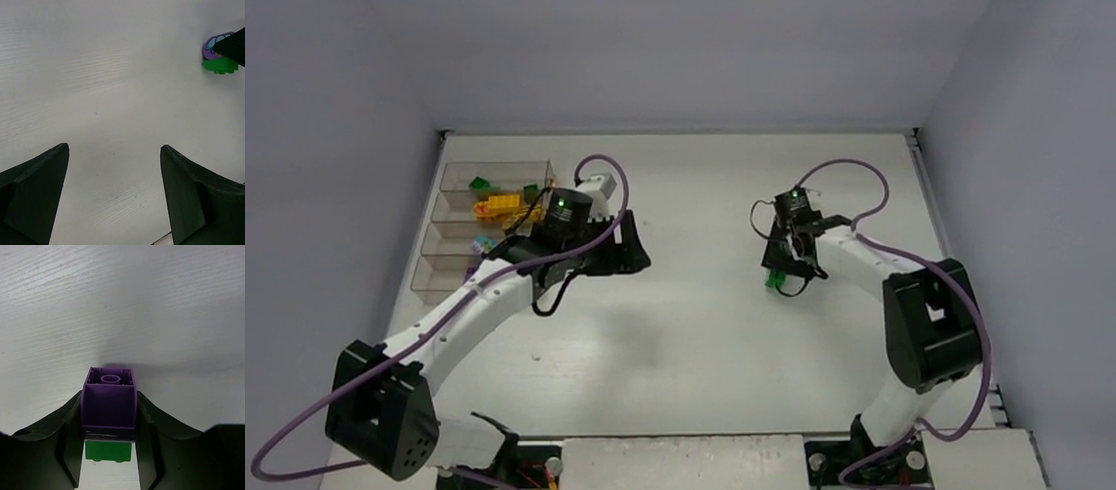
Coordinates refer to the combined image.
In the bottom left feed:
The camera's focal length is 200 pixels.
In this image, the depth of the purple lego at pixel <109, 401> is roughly 0.118 m.
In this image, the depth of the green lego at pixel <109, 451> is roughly 0.128 m.
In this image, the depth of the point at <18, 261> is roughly 0.148 m.
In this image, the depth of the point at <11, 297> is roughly 0.157 m.
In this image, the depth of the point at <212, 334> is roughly 0.155 m.
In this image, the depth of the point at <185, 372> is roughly 0.167 m.
